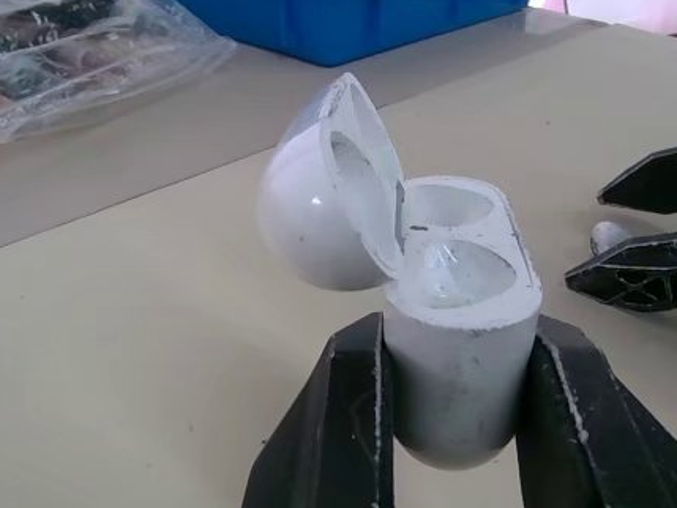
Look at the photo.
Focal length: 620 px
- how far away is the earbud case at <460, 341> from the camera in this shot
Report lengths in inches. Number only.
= 2.8
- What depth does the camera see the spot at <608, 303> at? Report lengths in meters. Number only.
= 0.215
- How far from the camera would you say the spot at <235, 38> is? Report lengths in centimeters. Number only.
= 49.8
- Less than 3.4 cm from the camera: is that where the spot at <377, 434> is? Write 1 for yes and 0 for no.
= 0
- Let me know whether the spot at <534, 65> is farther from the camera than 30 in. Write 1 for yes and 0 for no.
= 0
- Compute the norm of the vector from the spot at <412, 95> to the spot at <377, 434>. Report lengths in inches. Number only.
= 14.7
